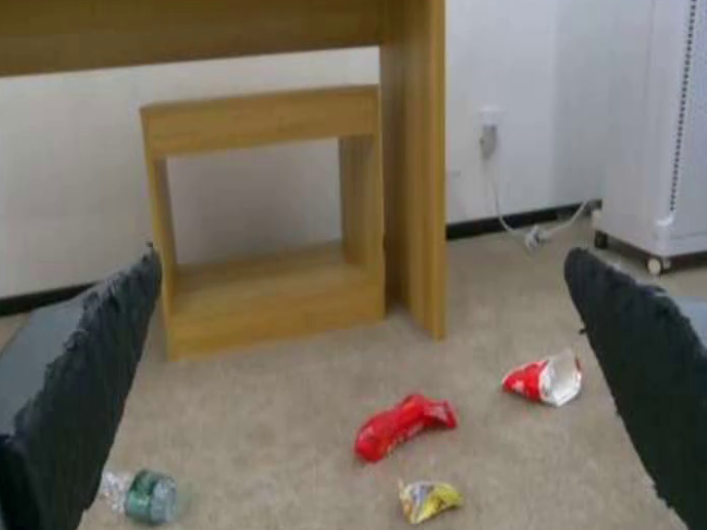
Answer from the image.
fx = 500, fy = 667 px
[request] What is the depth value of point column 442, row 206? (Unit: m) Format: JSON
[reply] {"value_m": 1.21}
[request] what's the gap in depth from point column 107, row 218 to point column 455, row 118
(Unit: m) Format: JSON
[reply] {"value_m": 0.29}
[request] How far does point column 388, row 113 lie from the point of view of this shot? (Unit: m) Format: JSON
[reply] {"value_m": 1.42}
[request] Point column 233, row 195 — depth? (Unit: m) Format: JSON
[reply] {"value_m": 1.67}
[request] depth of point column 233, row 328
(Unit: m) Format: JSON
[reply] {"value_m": 1.27}
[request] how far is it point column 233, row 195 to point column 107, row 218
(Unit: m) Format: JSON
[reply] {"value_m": 0.42}
